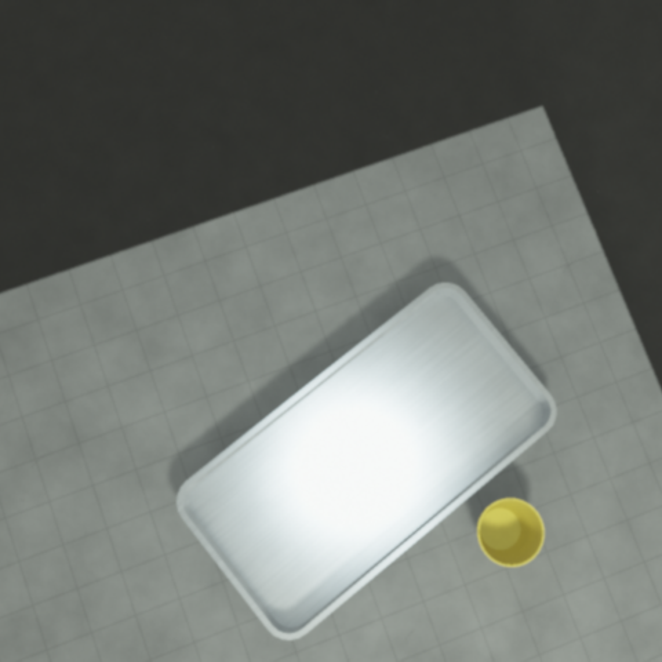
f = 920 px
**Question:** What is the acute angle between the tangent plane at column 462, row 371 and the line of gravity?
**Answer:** 90°

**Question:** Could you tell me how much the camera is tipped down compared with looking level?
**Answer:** 81°

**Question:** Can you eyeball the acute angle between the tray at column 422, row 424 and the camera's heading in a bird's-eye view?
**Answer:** 55°

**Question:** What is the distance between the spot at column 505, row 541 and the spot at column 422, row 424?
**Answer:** 13.0 centimeters

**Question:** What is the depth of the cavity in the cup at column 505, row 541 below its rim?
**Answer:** 5.4 centimeters

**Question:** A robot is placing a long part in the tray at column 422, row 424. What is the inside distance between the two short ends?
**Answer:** 30.9 centimeters

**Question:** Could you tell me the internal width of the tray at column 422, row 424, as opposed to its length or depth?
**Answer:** 15.6 centimeters

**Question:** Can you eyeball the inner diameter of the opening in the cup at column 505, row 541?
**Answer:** 5.4 centimeters

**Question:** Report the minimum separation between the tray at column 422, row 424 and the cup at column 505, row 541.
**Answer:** 1.7 centimeters

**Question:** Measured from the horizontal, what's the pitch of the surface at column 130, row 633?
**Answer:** 0°

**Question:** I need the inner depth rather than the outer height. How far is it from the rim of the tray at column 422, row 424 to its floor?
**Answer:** 3.3 centimeters

